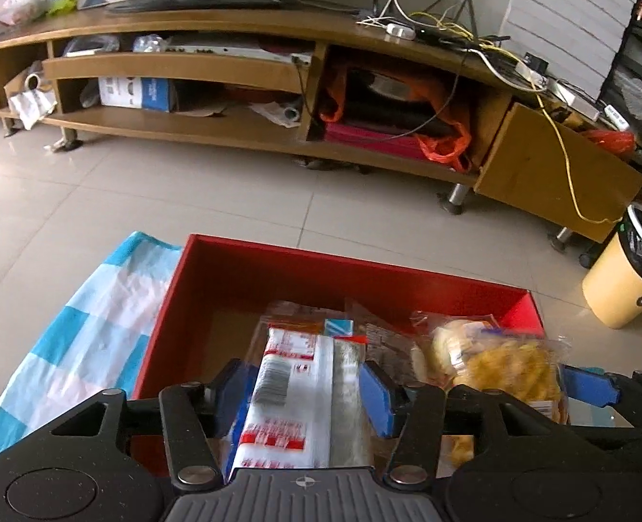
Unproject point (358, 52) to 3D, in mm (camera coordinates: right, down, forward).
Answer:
(84, -450, 679)

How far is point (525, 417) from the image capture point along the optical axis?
3.07 inches

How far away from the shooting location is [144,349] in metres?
0.245

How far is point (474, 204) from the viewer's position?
3.100 feet

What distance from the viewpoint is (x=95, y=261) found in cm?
60.5

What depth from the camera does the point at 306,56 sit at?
0.614m

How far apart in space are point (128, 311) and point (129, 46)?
708 mm

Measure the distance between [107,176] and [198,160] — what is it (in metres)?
0.242

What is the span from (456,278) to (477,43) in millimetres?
717

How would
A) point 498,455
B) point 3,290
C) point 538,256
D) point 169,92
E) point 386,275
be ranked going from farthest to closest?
point 538,256 > point 169,92 > point 3,290 > point 386,275 > point 498,455

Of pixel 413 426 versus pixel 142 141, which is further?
pixel 142 141

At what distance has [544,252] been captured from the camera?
2.883 ft

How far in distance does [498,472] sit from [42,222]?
90.8 cm

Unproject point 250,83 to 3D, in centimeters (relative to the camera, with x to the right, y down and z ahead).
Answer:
(-13.2, -34.6, 62.9)

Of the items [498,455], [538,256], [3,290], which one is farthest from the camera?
[538,256]

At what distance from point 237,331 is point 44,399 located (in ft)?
0.547

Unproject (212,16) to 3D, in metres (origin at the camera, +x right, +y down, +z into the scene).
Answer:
(-0.211, -0.500, 0.582)

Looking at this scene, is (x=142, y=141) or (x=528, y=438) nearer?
(x=528, y=438)

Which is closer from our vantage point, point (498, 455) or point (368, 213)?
point (498, 455)

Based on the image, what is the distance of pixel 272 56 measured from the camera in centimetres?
60.7

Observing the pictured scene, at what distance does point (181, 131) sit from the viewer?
2.438 feet

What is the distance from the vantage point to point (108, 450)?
0.057 m

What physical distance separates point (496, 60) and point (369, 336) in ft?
2.456
